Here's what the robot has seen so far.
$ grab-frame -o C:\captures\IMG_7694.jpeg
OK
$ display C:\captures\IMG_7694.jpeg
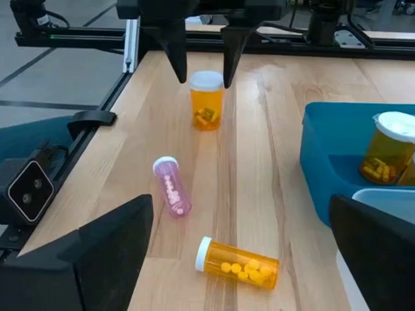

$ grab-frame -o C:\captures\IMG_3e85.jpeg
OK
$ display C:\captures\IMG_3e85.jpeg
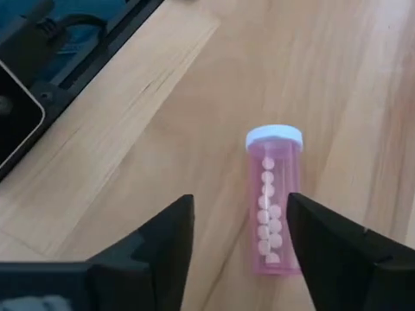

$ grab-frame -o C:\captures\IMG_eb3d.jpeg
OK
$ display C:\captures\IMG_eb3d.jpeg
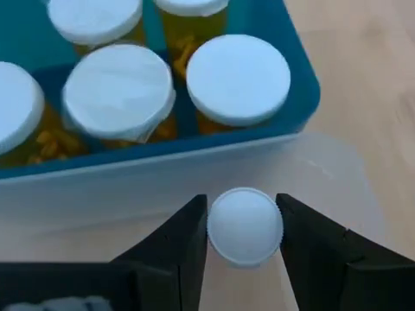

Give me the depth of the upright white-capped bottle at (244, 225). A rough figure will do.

roughly 0.09 m

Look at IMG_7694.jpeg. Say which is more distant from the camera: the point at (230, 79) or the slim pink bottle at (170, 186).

the point at (230, 79)

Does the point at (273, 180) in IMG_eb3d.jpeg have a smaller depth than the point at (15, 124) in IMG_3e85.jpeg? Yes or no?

no

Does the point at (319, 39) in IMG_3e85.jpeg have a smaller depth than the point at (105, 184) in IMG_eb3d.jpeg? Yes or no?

no

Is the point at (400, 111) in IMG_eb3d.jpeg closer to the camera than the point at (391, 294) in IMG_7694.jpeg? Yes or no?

no

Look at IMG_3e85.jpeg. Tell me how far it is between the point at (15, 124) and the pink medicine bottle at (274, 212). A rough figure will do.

roughly 0.12 m

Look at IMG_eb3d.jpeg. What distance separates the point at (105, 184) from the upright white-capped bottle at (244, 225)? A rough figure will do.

roughly 0.06 m

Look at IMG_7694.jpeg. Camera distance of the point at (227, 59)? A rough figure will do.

roughly 0.30 m

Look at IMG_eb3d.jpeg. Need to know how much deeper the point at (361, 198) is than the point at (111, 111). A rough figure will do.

roughly 0.05 m

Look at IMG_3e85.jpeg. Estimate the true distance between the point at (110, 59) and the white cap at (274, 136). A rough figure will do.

roughly 0.11 m

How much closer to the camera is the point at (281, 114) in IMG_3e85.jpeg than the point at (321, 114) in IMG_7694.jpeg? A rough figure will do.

0.14 m

